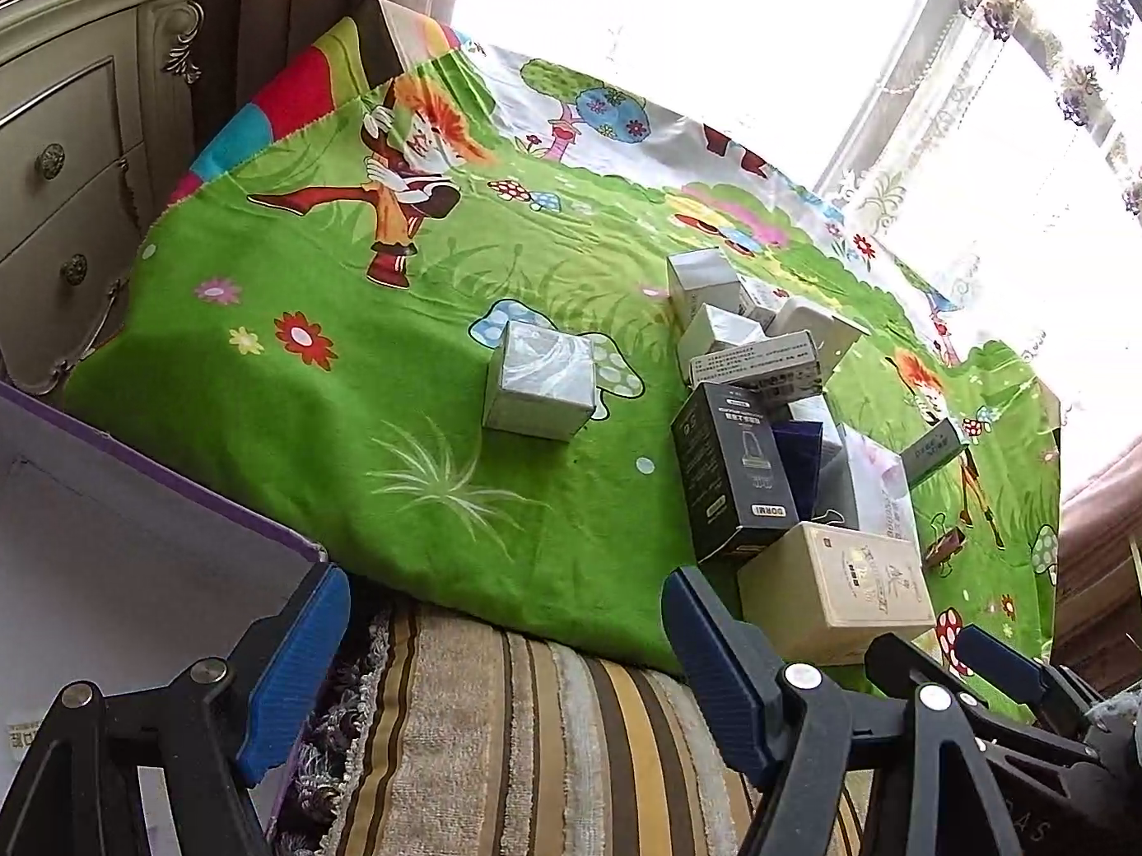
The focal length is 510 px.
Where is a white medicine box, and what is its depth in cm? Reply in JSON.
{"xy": [542, 371], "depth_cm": 21.9}
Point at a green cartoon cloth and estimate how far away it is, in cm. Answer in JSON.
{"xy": [322, 308], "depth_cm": 24.6}
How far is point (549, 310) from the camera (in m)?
0.304
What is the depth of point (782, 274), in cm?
46.0
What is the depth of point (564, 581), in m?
0.199
